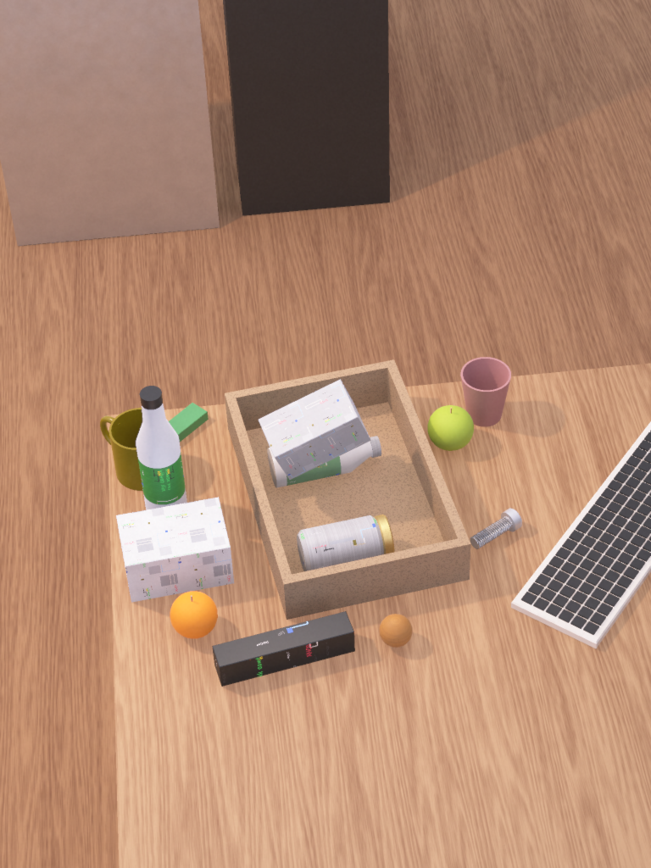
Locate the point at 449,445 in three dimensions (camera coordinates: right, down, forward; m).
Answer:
(0.181, 0.017, 2.609)

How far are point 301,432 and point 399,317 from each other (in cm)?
134.8

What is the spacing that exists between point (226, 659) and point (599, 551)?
1.788 feet

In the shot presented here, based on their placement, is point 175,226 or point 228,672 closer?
point 228,672

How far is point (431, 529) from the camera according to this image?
253.0cm

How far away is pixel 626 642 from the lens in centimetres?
238.2

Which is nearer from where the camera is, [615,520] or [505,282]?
[615,520]

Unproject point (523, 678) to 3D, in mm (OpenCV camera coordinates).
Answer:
(260, 321, 2346)

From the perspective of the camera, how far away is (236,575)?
2487 millimetres

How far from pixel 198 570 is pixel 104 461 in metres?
1.12

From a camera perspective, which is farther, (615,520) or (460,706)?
(615,520)

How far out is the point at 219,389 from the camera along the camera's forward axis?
365.3 centimetres

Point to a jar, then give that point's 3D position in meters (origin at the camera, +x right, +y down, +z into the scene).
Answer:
(344, 542), at (0.026, 0.148, 2.438)

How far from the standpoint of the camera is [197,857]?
217.3cm

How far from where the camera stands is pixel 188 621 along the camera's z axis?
7.777ft

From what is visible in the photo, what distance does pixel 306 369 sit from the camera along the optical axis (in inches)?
145.15

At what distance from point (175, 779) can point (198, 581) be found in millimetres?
310

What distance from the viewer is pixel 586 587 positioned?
2.43m
